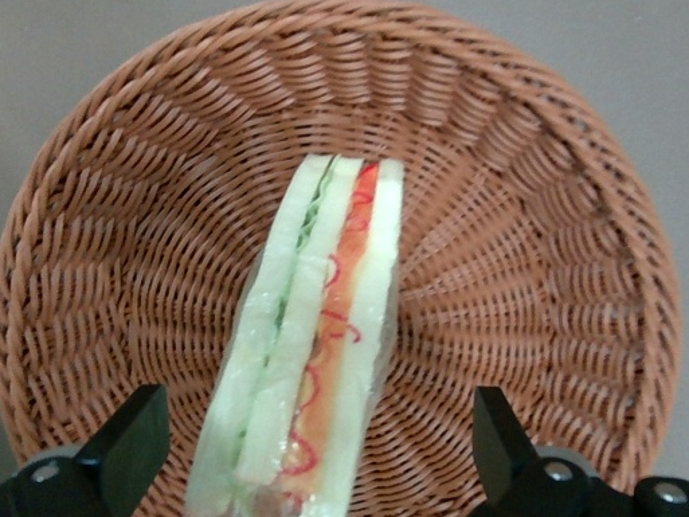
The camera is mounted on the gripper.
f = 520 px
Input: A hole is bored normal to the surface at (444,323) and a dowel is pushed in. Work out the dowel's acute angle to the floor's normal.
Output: 3 deg
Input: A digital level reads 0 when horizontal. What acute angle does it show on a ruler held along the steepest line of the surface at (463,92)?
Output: 63 deg
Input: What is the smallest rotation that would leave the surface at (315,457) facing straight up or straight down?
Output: 40 deg
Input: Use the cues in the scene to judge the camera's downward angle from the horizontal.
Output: 80 deg
